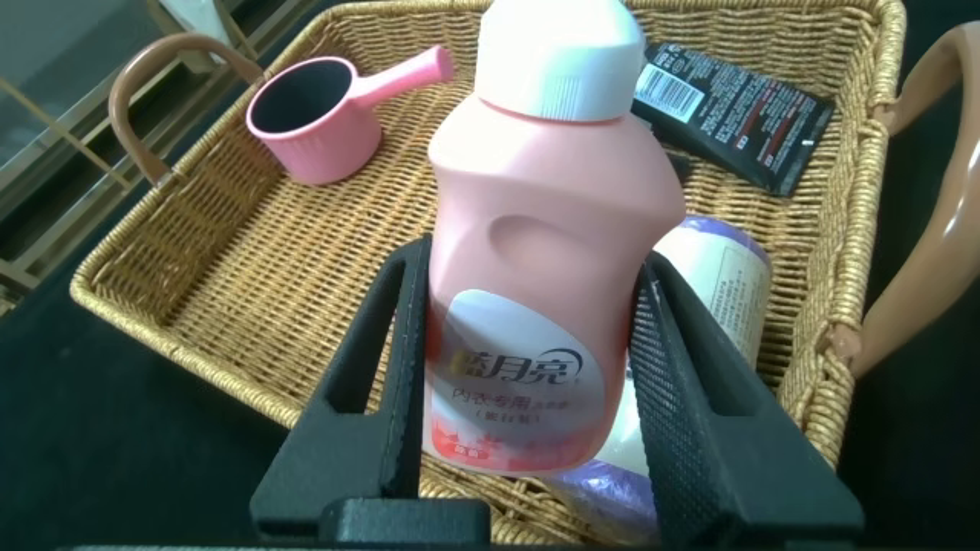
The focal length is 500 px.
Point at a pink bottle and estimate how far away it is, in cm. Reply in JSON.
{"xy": [562, 199], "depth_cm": 8.3}
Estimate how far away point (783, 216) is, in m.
0.258
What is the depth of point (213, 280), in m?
0.353
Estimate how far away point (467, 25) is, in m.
0.335
